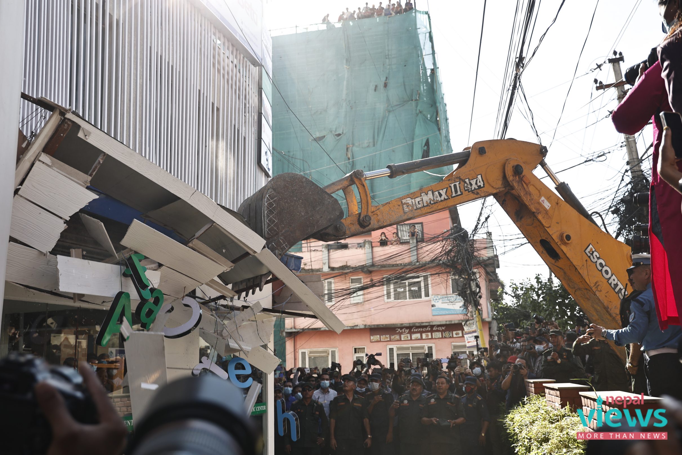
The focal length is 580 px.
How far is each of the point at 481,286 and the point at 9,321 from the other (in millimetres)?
28427

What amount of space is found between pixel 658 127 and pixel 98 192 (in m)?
4.39

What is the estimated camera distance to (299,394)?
11759mm

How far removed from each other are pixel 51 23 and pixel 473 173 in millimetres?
5221

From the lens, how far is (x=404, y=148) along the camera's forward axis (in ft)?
83.8

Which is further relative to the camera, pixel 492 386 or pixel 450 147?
pixel 450 147

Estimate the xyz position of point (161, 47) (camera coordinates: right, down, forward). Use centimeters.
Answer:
(-223, -224, 724)

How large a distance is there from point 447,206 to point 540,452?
3280 millimetres

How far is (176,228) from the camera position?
5.78 m

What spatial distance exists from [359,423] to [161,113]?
6403mm

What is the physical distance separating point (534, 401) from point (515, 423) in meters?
0.44

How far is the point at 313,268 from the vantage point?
30.5m

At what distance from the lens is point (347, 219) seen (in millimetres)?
7118

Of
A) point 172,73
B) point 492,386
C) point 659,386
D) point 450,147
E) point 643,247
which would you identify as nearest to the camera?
point 659,386

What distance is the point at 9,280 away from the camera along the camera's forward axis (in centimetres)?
390

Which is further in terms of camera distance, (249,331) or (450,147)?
(450,147)

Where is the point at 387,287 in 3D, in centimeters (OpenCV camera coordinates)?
(246, 314, 3058)

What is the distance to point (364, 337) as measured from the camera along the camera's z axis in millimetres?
30399

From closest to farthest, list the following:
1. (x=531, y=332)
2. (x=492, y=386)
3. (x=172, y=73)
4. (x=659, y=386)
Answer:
1. (x=659, y=386)
2. (x=172, y=73)
3. (x=492, y=386)
4. (x=531, y=332)

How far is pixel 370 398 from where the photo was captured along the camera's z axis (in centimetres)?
1095

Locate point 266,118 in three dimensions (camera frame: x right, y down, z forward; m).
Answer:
(-1.38, -2.03, 10.83)

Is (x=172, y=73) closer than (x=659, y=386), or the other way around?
(x=659, y=386)

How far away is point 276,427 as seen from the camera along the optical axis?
1021cm
